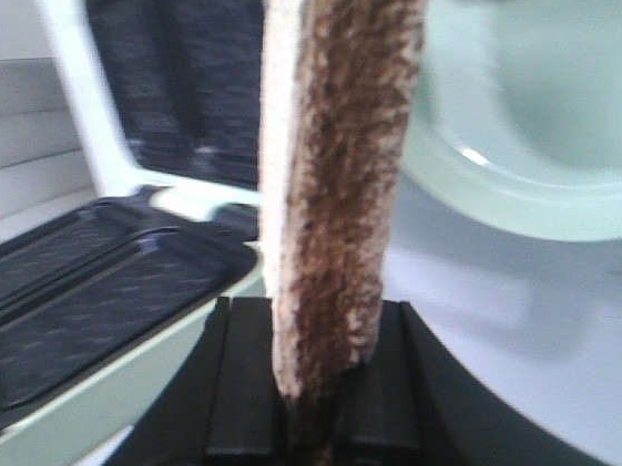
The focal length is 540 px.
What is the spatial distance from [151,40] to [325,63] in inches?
12.05

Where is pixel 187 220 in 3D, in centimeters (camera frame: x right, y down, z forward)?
(-7.5, -0.7, 33.0)

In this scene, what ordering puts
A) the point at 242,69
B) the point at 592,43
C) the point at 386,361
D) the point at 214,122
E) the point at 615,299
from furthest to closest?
the point at 214,122, the point at 242,69, the point at 615,299, the point at 592,43, the point at 386,361

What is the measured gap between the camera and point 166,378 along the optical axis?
22.5 cm

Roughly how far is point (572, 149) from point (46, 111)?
60.99 inches

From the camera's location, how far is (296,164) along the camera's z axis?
71 mm

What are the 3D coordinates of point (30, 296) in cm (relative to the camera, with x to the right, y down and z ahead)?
(-15.4, 3.5, 30.3)

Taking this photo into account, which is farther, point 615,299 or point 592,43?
point 615,299

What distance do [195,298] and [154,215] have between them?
0.124 metres

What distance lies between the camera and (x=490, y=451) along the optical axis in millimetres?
69

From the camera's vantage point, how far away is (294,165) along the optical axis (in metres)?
0.072

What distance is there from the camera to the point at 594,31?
0.184 metres

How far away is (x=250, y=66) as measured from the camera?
0.876 ft

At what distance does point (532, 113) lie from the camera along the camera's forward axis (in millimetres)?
212

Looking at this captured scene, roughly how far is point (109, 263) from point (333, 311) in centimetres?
25.6

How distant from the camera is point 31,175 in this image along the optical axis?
1.497m

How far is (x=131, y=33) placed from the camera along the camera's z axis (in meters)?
0.363

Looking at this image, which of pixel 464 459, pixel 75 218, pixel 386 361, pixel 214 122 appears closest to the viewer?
pixel 464 459

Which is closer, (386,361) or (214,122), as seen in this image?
(386,361)

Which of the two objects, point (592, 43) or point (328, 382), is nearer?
point (328, 382)

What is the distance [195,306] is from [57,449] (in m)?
0.074

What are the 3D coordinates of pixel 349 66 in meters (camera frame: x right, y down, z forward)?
(0.005, -0.021, 0.067)

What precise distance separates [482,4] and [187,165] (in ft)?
0.713
